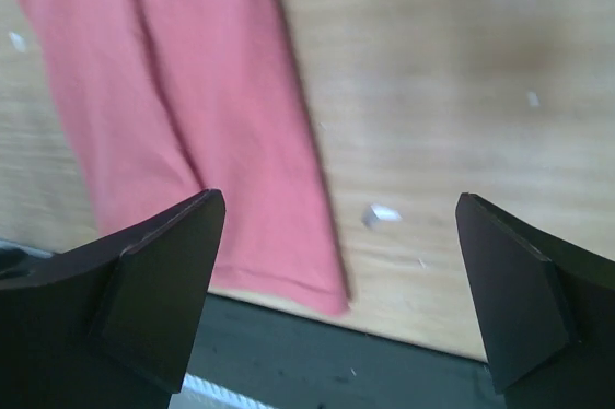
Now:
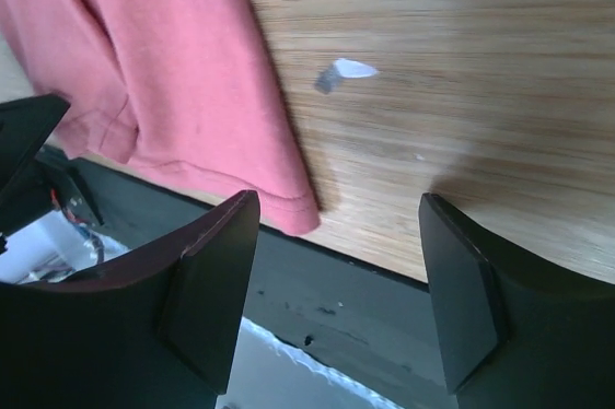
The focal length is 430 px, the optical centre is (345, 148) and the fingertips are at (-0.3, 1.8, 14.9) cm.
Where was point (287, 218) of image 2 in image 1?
[321, 304]
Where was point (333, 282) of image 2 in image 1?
[348, 355]
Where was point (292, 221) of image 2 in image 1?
[325, 306]
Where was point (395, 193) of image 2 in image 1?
[407, 286]
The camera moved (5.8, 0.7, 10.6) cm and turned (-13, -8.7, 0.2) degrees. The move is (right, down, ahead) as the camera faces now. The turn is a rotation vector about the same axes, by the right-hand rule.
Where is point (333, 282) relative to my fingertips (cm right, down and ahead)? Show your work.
In image 1: (348, 355)
Lens distortion: small
With the camera's turn undone = (348, 355) rotated by (13, 8.7, -0.2) degrees = (412, 246)
Parallax in x = 412 - 333 = 79 px
Pixels from centre = 412 - 345 = 67 px
Depth = (focal length · move right - pixels from centre · move ahead) / parallax = (430 · 5.8 - 67 · 10.6) / 79 = (2494 - 710.2) / 79 = 1783.8 / 79 = 22.6 cm
Right of the camera = (x - centre x) · depth / focal length = (333 - 345) · 22.6 / 430 = -0.6 cm
Down from the camera = (y - centre y) · depth / focal length = (282 - 148) · 22.6 / 430 = 7.0 cm
Offset = (right, down, depth) - fingertips = (-0.6, 7.0, 22.6) - (-0.3, 1.8, 14.9) = (-0.3, 5.2, 7.7) cm
Between the fingers? no
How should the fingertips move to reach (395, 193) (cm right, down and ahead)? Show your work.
In image 1: (407, 286)
Lens distortion: small
With the camera's turn undone = (407, 286) rotated by (13, 8.7, -0.2) degrees = (472, 186)
Parallax in x = 472 - 395 = 77 px
Pixels from centre = 472 - 345 = 127 px
Depth = (focal length · move right - pixels from centre · move ahead) / parallax = (430 · 5.8 - 127 · 10.6) / 77 = (2494 - 1346.2) / 77 = 1147.8 / 77 = 14.9 cm
Right of the camera = (x - centre x) · depth / focal length = (395 - 345) · 14.9 / 430 = 1.7 cm
Down from the camera = (y - centre y) · depth / focal length = (193 - 148) · 14.9 / 430 = 1.6 cm
Offset = (right, down, depth) - fingertips = (1.7, 1.6, 14.9) - (-0.3, 1.8, 14.9) = (2.0, -0.2, 0.0) cm
Between the fingers? maybe
